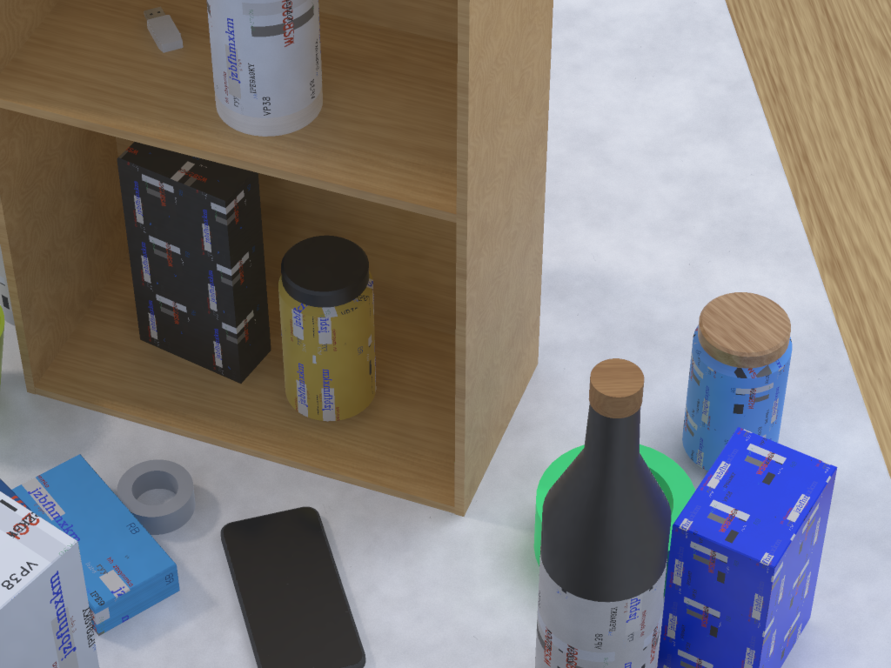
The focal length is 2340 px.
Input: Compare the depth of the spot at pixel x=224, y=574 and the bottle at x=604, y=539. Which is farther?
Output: The spot at pixel x=224, y=574.
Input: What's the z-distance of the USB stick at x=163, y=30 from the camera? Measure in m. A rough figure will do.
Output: About 1.5 m.
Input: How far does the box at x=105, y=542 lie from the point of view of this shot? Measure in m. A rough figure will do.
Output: About 1.6 m.
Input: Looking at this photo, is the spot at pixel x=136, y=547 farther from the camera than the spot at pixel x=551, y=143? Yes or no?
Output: No.
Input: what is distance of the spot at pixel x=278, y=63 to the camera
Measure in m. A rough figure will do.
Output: About 1.4 m.
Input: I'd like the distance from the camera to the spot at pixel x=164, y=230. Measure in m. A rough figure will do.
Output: About 1.6 m.
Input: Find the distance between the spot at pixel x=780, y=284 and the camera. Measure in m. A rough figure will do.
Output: About 1.8 m.
